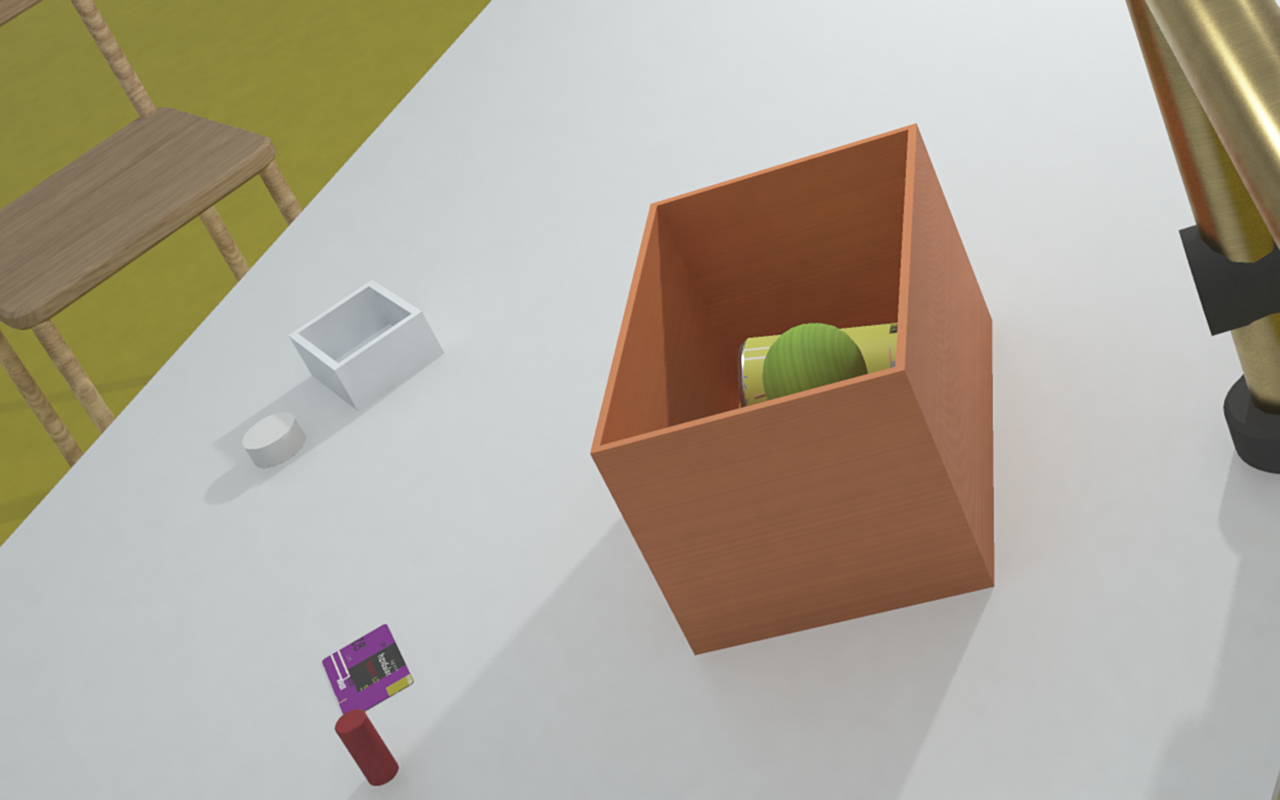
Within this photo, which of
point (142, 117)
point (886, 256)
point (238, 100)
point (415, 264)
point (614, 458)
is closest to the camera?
point (614, 458)

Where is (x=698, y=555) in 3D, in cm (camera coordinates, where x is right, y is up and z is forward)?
(3.6, -9.7, 134.7)

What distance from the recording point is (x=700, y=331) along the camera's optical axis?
1567 millimetres

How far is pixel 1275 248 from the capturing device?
123.2cm

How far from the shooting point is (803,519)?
1320 mm

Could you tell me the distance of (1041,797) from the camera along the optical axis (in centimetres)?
117.4

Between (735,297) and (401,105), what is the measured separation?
3.003 feet

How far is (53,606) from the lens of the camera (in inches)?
70.51

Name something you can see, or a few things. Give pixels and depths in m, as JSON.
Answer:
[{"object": "tray", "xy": [374, 358], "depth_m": 1.845}, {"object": "card", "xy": [367, 671], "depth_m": 1.529}]

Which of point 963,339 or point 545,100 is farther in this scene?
point 545,100

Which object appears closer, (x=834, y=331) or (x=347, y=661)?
(x=834, y=331)

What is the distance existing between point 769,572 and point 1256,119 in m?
0.54

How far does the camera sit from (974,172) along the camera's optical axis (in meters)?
1.76

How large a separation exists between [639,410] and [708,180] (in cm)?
58.3

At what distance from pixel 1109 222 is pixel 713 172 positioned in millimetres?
445

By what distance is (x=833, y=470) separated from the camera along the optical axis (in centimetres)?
129.5

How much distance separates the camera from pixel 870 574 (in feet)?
4.39

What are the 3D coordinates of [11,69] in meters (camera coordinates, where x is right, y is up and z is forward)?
(-1.606, 0.844, 5.532)
